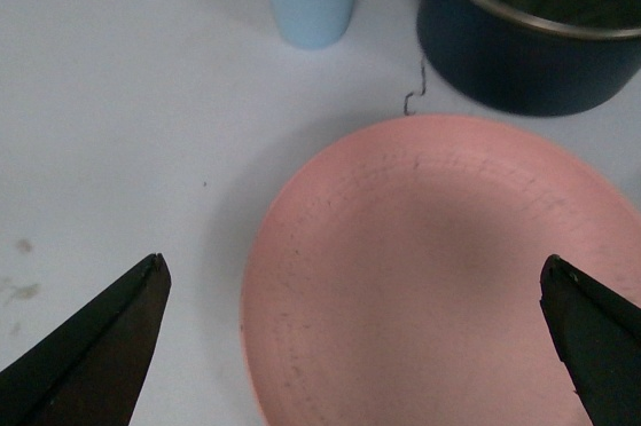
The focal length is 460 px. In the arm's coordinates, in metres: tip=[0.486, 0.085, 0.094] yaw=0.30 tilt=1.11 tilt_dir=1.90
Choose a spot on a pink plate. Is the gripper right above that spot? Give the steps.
Pink plate: pixel (392, 315)
Going straight down, the gripper lands at: (328, 375)
Offset right in the picture ≈ 0.037 m
Offset up in the picture ≈ 0.031 m
Picture right, in the arm's axes = (cos(yaw), sin(yaw)) = (cos(0.30), sin(0.30)) = (0.955, 0.296)
Picture up, in the arm's axes = (-sin(yaw), cos(yaw)) = (-0.296, 0.955)
Move = offset right × picture right + offset up × picture up = 0.037 × (0.955, 0.296) + 0.031 × (-0.296, 0.955) = (0.026, 0.041) m
Target = tip + move = (0.486, 0.085) + (0.026, 0.041) = (0.512, 0.126) m
Distance to move = √(0.026² + 0.041²) = 0.049 m
Lined up (within 0.02 m)? 0.049 ≥ 0.02, so no
